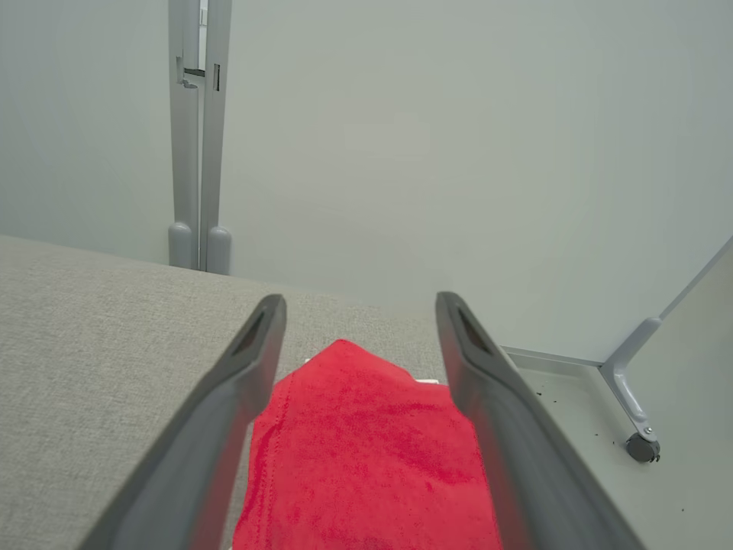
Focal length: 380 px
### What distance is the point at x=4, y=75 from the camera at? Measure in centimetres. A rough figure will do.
approx. 49 cm

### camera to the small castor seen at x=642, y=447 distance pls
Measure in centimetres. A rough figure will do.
approx. 75 cm

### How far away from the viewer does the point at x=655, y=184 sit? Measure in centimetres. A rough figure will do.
approx. 68 cm

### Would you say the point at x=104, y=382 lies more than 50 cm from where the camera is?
no

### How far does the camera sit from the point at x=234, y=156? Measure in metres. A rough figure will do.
approx. 0.60 m

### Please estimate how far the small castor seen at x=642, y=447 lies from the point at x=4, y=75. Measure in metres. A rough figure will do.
approx. 1.26 m

